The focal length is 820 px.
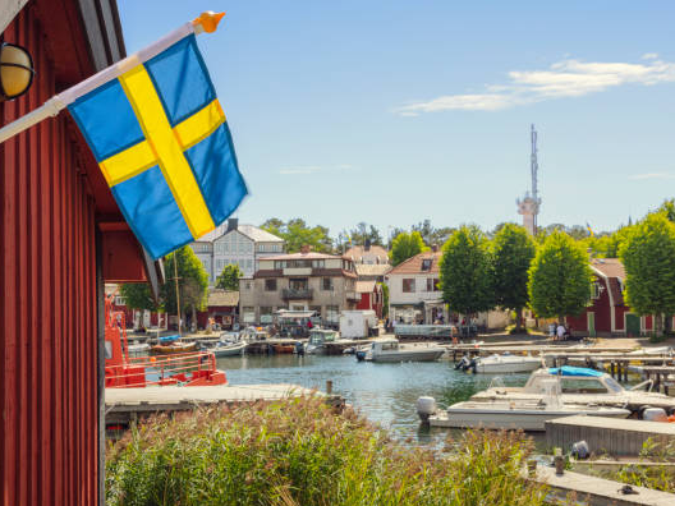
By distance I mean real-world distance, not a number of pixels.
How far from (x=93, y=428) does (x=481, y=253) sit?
70.5 metres

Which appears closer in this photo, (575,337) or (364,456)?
(364,456)

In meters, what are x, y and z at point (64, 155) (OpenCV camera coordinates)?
(-2.34, -0.84, 7.08)

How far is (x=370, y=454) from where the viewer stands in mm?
9674

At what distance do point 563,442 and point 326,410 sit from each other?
348 inches

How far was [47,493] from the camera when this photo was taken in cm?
650

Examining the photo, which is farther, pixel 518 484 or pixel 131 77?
pixel 518 484

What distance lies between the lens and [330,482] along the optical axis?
9137mm

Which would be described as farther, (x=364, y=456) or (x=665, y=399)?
(x=665, y=399)

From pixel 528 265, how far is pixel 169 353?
34305 mm

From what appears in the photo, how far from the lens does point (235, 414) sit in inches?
430

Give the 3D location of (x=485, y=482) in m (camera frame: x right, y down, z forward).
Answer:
(1.66, 2.58, 9.19)

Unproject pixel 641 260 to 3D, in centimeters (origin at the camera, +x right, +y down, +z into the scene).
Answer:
(2332, 54, 6245)

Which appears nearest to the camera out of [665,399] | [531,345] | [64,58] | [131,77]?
[131,77]

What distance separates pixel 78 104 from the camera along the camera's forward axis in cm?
443

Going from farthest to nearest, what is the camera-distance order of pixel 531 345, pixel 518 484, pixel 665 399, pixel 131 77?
pixel 531 345
pixel 665 399
pixel 518 484
pixel 131 77

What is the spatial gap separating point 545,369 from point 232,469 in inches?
1038

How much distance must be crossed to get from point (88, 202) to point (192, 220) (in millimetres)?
4025

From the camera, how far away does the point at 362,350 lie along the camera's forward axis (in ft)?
217

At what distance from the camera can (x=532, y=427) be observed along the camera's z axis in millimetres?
28418

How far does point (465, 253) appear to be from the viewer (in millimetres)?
77082

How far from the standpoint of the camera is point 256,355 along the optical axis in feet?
240

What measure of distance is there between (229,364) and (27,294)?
59945 mm
